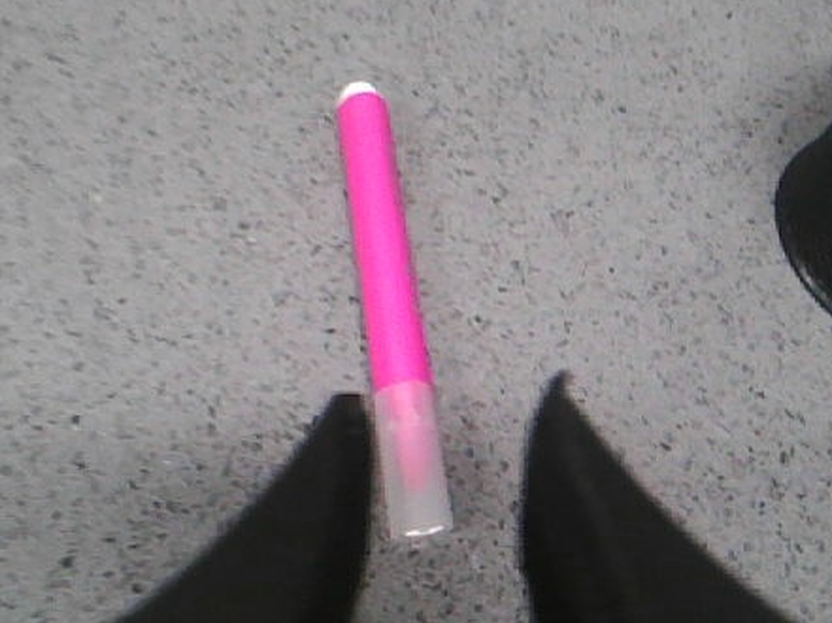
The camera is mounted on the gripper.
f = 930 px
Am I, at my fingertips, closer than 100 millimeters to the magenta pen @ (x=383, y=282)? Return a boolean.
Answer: False
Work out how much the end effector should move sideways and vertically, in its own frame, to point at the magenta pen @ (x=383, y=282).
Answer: 17 millimeters to the left and 38 millimeters down
